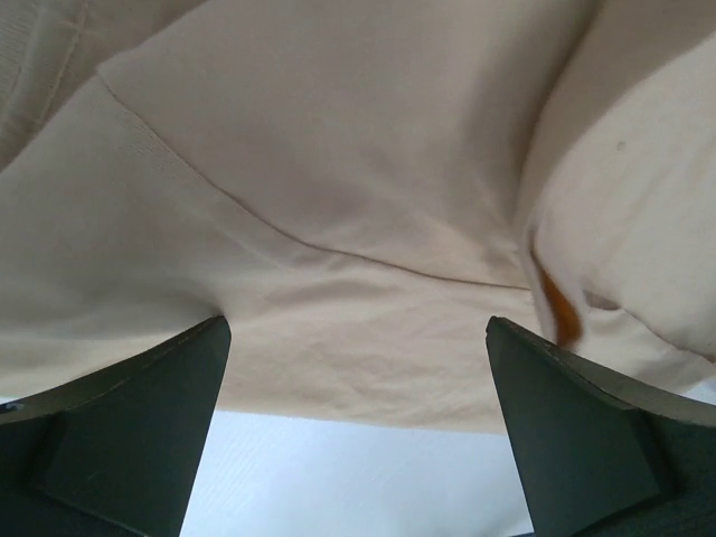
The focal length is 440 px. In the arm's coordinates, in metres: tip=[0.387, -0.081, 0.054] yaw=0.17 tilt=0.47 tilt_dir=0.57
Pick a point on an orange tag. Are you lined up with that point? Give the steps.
Orange tag: at (555, 308)
Going straight down, the gripper lands at: (322, 271)
Offset right in the image ≈ 0.114 m
Offset up in the image ≈ -0.046 m
Image right, in the arm's axes = (cos(yaw), sin(yaw)) = (cos(0.17), sin(0.17)) = (0.986, 0.169)
Image up, in the arm's axes = (-sin(yaw), cos(yaw)) = (-0.169, 0.986)
Move = offset right × image right + offset up × image up = 0.114 × (0.986, 0.169) + (-0.046) × (-0.169, 0.986) = (0.120, -0.026) m
New position = tip + move = (0.387, -0.081) + (0.120, -0.026) = (0.507, -0.107) m
Length of the move = √(0.120² + (-0.026)²) = 0.123 m
Lined up (within 0.02 m)? 0.123 ≥ 0.02, so no
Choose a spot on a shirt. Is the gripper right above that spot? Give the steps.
Shirt: at (336, 168)
Going straight down, the gripper lands at: (322, 271)
Offset right in the image ≈ 0.007 m
Offset up in the image ≈ 0.042 m
Image right, in the arm's axes = (cos(yaw), sin(yaw)) = (cos(0.17), sin(0.17)) = (0.986, 0.169)
Image up, in the arm's axes = (-sin(yaw), cos(yaw)) = (-0.169, 0.986)
Move = offset right × image right + offset up × image up = 0.007 × (0.986, 0.169) + 0.042 × (-0.169, 0.986) = (0.000, 0.043) m
New position = tip + move = (0.387, -0.081) + (0.000, 0.043) = (0.387, -0.038) m
Length of the move = √(0.000² + 0.043²) = 0.043 m
Lined up (within 0.02 m)? 0.043 ≥ 0.02, so no
